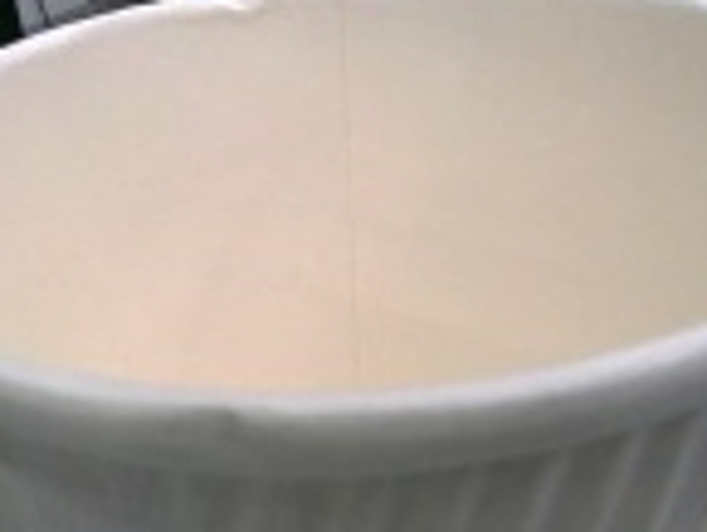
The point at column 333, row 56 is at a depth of 4.0 inches.
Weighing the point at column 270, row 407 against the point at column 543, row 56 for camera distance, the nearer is the point at column 270, row 407.
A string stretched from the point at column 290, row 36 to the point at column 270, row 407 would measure 2.3 inches.
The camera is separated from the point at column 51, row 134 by 3.7 inches.
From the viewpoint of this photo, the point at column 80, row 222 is 3.8 inches away.
